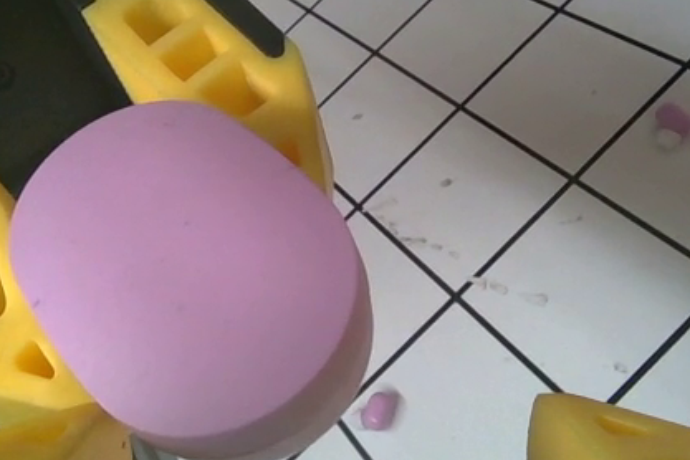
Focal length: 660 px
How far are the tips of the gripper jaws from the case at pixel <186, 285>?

Close to 0.031 m.

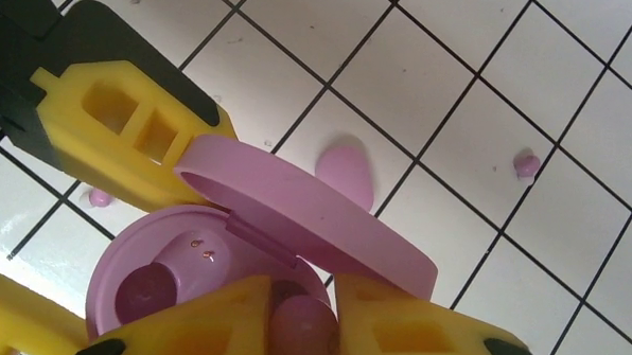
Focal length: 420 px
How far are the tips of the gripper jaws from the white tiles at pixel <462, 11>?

Close to 0.364 m.

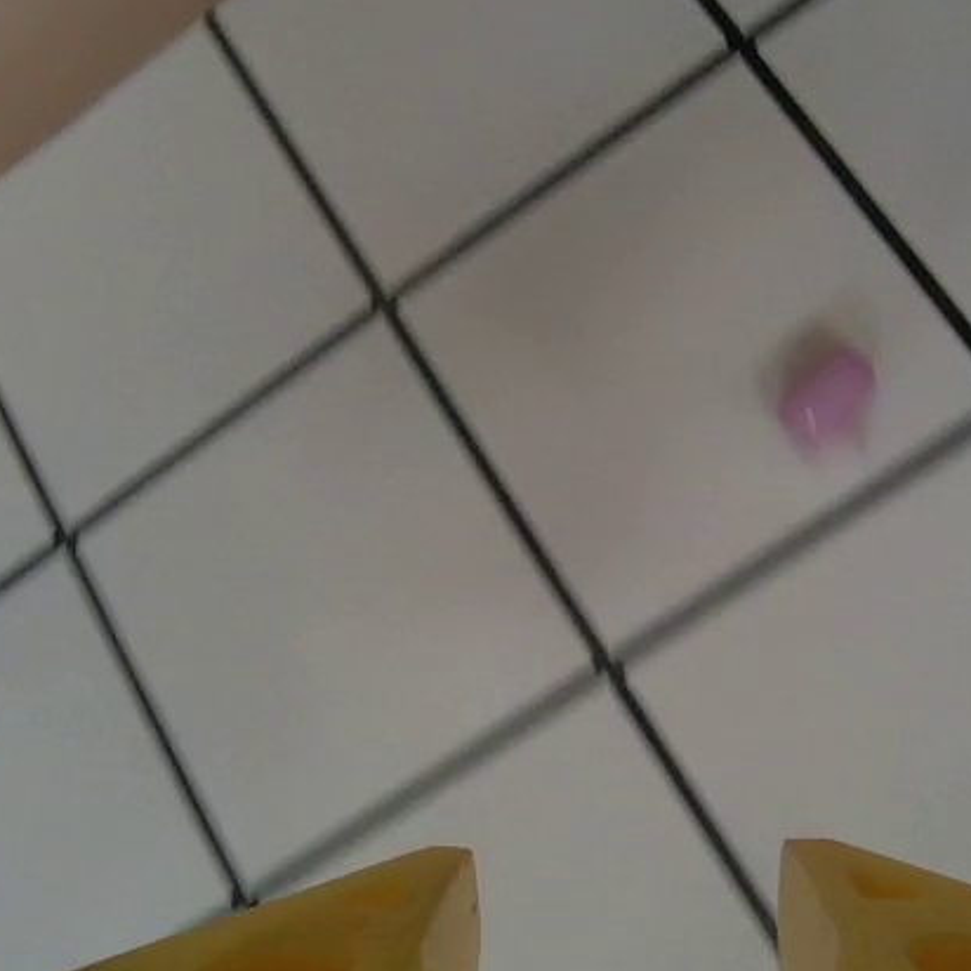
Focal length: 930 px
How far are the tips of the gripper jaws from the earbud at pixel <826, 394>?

Close to 0.122 m.

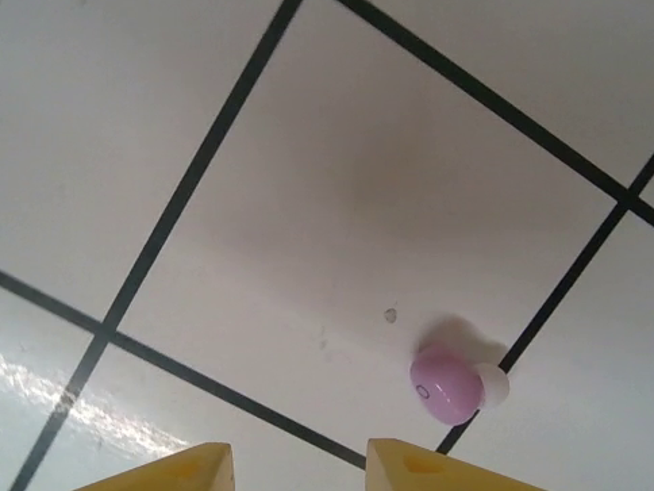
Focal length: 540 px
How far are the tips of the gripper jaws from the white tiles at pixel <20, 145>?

Close to 0.096 m.

